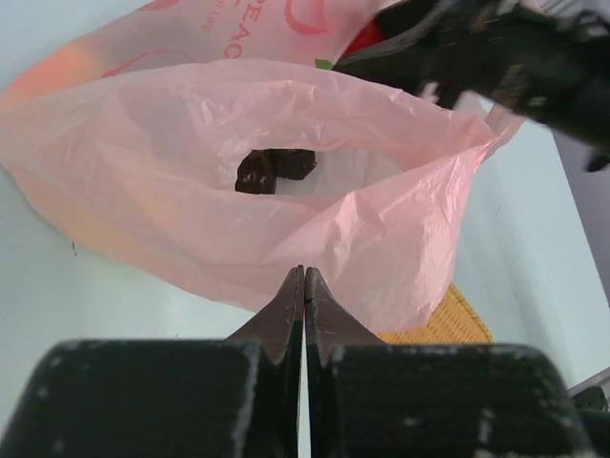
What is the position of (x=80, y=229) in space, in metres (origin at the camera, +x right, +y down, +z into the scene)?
(-0.198, 0.004, 0.322)

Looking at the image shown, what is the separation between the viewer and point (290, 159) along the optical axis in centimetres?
40.2

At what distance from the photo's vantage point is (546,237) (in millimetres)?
658

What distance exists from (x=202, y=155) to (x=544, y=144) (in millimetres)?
752

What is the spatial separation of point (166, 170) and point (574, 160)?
868 millimetres

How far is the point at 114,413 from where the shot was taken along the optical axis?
0.100 ft

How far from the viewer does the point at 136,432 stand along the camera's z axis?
2.9 cm

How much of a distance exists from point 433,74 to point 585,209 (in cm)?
75.0

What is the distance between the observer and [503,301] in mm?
562

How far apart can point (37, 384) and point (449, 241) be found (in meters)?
0.173

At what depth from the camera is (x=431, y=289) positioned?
0.585 feet

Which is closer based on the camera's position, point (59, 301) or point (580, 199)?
point (59, 301)

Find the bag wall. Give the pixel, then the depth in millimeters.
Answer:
(56, 72), 316 millimeters

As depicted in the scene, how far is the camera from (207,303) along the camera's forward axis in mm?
365

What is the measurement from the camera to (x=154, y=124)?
0.755 feet

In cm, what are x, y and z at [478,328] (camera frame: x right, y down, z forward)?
(23.2, 14.0, 49.8)

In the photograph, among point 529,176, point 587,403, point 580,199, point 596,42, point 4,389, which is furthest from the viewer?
point 580,199

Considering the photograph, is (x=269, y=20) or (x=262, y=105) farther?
(x=269, y=20)
